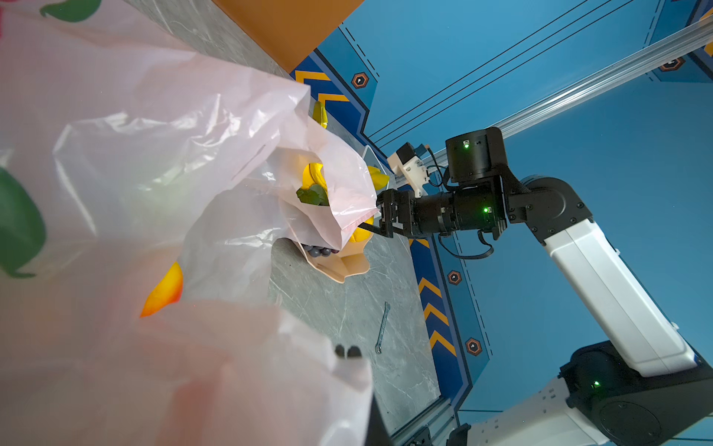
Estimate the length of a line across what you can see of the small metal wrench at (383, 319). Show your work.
Physical size ≈ 12.0 cm
Edge pixels: (377, 353), (387, 302)
Apparent size = √((387 − 377)² + (353 − 302)²) = 52 px
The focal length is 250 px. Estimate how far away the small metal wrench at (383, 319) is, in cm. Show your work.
Distance = focal length × physical size ÷ apparent size = 250 × 12.0 ÷ 52 = 57.7 cm
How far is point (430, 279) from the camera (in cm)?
86.6
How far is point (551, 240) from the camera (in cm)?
30.0
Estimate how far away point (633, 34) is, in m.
0.614
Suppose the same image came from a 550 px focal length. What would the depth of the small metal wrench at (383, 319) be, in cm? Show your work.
Distance = focal length × physical size ÷ apparent size = 550 × 12.0 ÷ 52 = 126.9 cm
